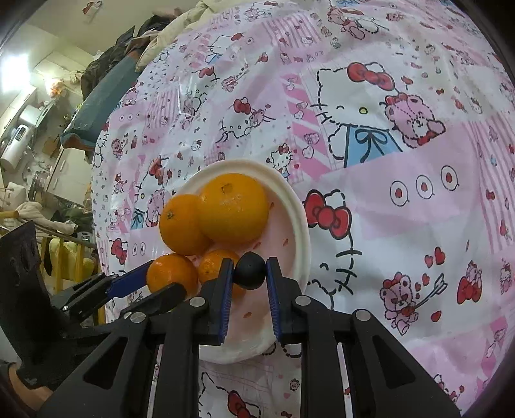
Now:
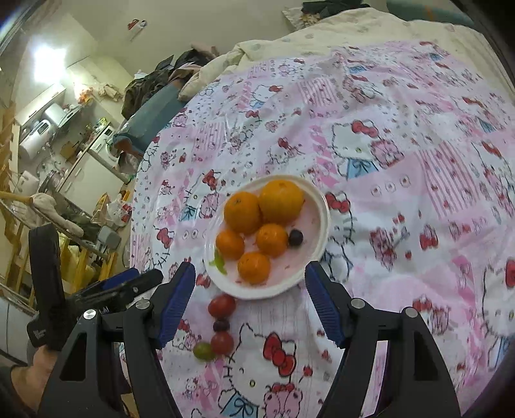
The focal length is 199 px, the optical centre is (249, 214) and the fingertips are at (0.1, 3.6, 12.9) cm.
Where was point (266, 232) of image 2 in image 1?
[208, 263]
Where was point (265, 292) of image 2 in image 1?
[220, 353]
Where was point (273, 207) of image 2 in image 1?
[217, 223]
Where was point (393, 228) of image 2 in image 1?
[423, 274]
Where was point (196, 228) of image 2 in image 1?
[143, 241]
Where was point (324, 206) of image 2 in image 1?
[302, 221]
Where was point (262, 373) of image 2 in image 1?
out of view
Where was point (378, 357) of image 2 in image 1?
out of view
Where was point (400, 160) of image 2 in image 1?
[440, 134]
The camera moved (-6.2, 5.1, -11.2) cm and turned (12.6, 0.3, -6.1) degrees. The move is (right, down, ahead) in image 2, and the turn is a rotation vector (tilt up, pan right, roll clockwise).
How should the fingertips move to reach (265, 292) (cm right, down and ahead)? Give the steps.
In image 1: (220, 353)
Lens distortion: too large to triangulate
Depth by eye ~ 22.1 cm
Right of the camera ~ 1.8 cm
Down from the camera ~ 9.2 cm
From the fingertips = (right, down, depth) - fingertips = (1.8, 9.2, 22.1) - (0.1, 3.6, 12.9) = (1.7, 5.6, 9.2) cm
Is that point where the fingertips would close? no
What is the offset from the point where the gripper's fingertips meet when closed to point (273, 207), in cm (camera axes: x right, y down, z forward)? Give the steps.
In image 1: (217, 223)
Lens distortion: small
With the camera's turn undone = (217, 223) rotated by (-12.6, -0.3, 6.1) degrees = (212, 264)
Shift in x = 212 - 273 = -61 px
Pixels from centre = 212 - 249 = -37 px
Depth = (focal length * move right - pixels from centre * move ahead) / shift = (199 * (-6.2) - (-37) * (-11.2)) / (-61) = (-1233.8 - 414.4) / (-61) = -1648.2 / (-61) = 27.0 cm
Right of the camera = (x - centre x) * depth / focal length = (273 - 249) * 27.0 / 199 = 3.3 cm
Down from the camera = (y - centre y) * depth / focal length = (207 - 214) * 27.0 / 199 = -0.9 cm
From the fingertips = (right, down, depth) - fingertips = (3.3, -0.9, 27.0) - (0.1, 3.6, 12.9) = (3.2, -4.5, 14.1) cm
Is that point where the fingertips would close? no
